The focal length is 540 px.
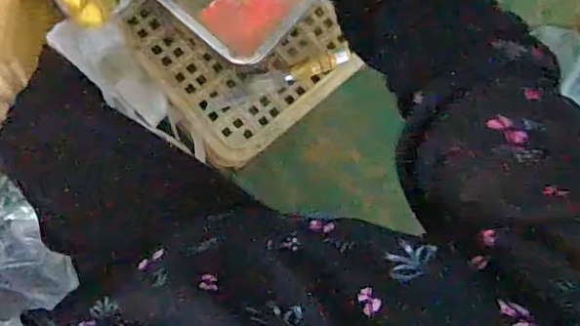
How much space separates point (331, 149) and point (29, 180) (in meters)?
0.499

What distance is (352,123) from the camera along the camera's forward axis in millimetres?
868

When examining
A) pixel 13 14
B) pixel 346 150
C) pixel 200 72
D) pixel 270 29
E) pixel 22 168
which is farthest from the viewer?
pixel 346 150

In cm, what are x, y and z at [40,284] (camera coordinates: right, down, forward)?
(-36.8, 17.9, 79.9)

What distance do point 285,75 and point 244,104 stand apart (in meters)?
0.068

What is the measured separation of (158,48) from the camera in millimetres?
706

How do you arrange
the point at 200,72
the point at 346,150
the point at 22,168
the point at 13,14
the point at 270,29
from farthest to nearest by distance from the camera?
the point at 346,150, the point at 200,72, the point at 270,29, the point at 22,168, the point at 13,14

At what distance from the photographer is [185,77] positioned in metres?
0.714

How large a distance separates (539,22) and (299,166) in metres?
0.494

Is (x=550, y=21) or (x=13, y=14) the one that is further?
(x=550, y=21)

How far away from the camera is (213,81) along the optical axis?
720 mm

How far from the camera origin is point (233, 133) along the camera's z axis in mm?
718

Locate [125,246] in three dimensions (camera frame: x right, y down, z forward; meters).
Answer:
(-0.154, 0.078, 0.507)

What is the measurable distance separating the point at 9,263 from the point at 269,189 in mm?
406

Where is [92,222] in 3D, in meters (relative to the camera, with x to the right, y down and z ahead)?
(-0.184, 0.055, 0.505)

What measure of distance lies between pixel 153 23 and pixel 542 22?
668mm

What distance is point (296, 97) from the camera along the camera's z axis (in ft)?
2.408

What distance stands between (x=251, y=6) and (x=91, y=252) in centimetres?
33.1

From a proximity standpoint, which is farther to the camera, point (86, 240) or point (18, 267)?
point (18, 267)

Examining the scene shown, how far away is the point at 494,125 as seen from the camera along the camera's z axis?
1.048 ft

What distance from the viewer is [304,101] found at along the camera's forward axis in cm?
73.5

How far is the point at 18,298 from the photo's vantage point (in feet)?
2.561

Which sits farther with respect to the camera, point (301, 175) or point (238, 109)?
point (301, 175)
